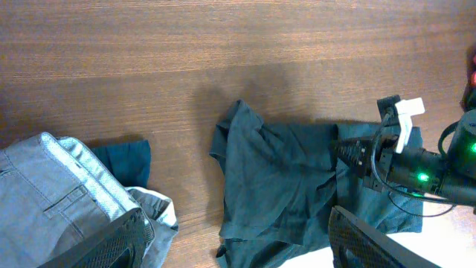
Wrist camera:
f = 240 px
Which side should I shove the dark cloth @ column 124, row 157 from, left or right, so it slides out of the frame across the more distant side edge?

Left

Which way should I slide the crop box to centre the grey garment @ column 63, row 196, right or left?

Left

